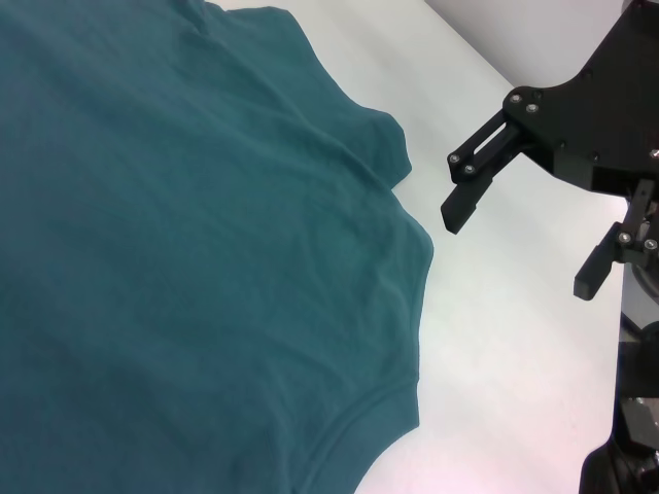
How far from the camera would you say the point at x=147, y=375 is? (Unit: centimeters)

I'd estimate 28.1cm.

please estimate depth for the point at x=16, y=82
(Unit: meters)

Depth: 0.330m.

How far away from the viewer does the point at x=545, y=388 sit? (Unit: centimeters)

44.0cm, roughly.

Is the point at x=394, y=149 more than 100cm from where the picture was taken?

No

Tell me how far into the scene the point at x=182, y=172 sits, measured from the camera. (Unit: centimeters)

I'd estimate 36.1cm.

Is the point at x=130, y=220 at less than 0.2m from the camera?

No

